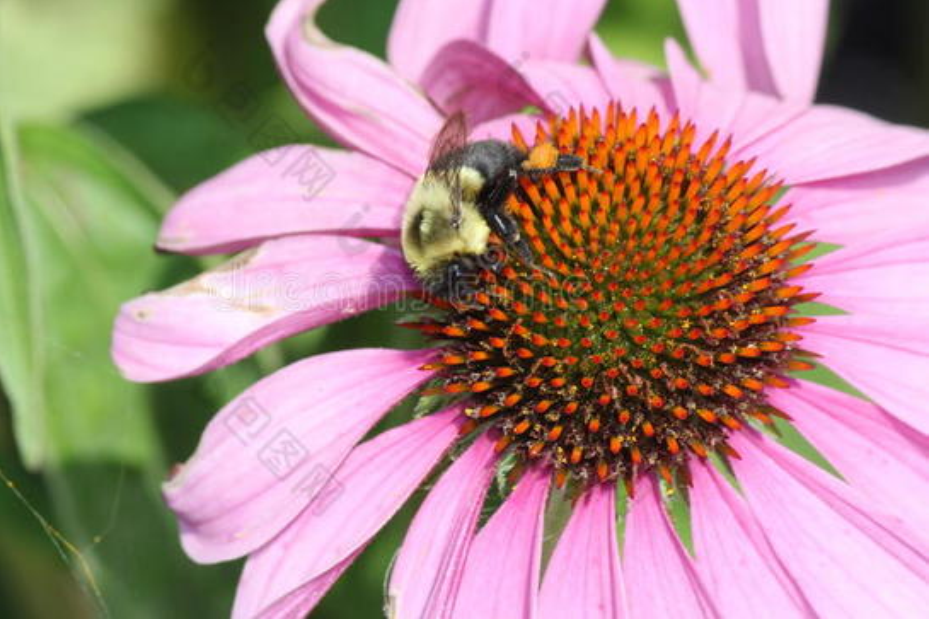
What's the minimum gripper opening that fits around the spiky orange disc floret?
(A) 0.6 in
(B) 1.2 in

B

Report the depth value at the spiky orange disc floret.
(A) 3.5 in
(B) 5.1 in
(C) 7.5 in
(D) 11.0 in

C

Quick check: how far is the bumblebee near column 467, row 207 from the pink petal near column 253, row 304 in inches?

0.8 in.

